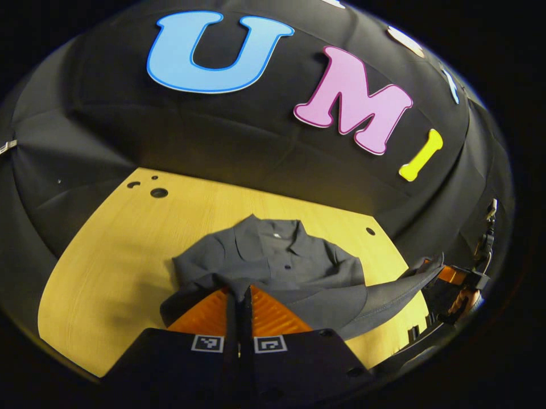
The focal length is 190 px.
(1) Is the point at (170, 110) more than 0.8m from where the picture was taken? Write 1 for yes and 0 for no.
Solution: 0
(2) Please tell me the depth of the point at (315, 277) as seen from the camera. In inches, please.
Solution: 16.0in
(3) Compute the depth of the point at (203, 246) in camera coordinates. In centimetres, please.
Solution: 36.9cm
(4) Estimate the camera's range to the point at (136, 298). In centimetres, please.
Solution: 20.3cm
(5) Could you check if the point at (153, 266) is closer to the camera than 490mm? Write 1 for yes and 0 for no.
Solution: 1
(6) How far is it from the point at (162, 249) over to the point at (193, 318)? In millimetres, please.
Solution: 315mm
